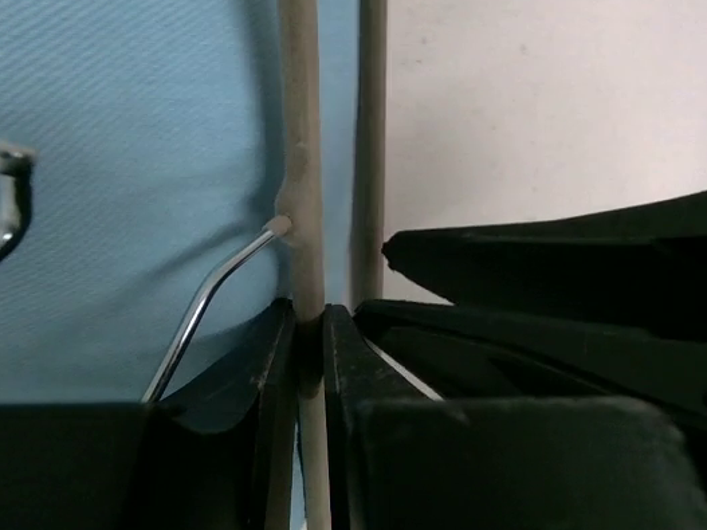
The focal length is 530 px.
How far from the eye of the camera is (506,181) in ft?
0.731

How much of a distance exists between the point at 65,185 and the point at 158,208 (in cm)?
2.0

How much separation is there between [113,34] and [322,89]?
51 millimetres

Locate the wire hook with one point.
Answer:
(208, 291)

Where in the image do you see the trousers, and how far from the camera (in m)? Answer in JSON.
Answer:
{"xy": [101, 129], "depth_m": 0.107}

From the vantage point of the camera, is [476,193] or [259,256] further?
[476,193]

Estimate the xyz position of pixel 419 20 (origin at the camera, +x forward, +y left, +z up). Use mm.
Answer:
(171, -22, 80)

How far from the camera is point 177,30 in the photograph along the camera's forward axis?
0.358 feet

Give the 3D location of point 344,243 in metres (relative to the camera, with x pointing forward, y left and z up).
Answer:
(0.159, 0.003, 0.007)

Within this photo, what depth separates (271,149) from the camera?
0.129 metres

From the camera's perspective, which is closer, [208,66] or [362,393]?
[362,393]

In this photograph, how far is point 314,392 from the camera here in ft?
0.498

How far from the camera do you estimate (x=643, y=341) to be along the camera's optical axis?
0.331ft

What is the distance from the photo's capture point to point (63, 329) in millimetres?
116

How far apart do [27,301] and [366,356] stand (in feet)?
0.241

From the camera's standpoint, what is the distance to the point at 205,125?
0.387ft

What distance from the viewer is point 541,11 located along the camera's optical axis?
7.93 inches

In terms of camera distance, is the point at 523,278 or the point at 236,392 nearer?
the point at 236,392

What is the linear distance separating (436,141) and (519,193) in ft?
0.192
